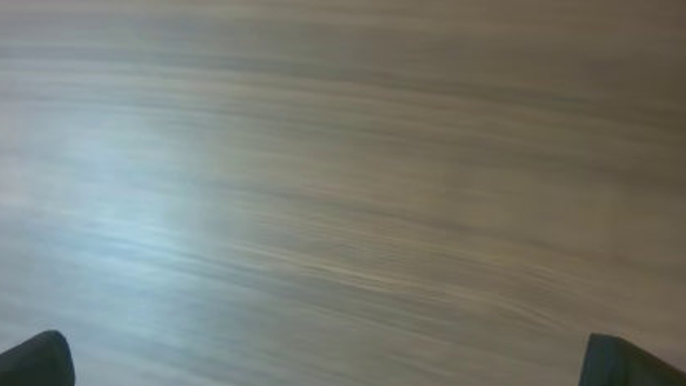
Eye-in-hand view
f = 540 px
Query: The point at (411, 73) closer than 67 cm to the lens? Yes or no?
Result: Yes.
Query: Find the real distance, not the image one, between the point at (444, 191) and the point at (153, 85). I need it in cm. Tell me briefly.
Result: About 26.1 cm apart.
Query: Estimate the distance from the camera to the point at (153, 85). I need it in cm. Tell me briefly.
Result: Close to 45.2 cm.
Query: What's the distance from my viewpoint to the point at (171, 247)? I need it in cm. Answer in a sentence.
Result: That's 40.1 cm.
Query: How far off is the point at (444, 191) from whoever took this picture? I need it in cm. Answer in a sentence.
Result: The camera is 37.8 cm from the point at (444, 191).
